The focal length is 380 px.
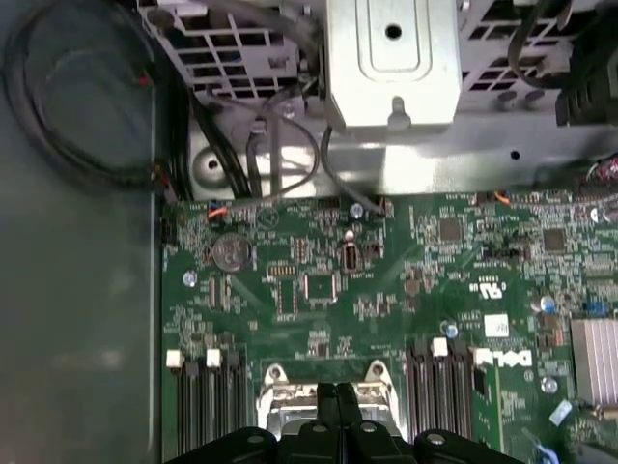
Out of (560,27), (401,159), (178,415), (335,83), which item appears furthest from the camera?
(401,159)

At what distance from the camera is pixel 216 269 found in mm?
213

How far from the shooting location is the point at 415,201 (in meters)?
0.215

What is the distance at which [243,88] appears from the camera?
8.43 inches

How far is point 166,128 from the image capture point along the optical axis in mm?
224

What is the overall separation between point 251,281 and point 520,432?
166mm

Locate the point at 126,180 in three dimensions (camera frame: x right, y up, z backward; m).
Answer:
(-0.077, 0.024, -0.159)

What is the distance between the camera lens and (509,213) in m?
0.214

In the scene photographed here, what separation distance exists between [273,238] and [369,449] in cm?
13.5

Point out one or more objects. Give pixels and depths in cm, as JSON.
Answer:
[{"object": "cpu cover", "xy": [280, 388], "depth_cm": 20.1}]

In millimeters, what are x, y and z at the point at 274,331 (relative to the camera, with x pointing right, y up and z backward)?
(-19, -52, -209)

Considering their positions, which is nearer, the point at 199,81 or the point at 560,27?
the point at 560,27

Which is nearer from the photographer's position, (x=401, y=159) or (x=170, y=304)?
(x=170, y=304)

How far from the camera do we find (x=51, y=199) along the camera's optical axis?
5.10 inches

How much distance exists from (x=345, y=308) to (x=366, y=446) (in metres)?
0.114

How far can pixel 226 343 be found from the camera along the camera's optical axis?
209 mm

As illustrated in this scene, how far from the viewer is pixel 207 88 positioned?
21.2cm

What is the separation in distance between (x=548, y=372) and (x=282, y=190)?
179 mm
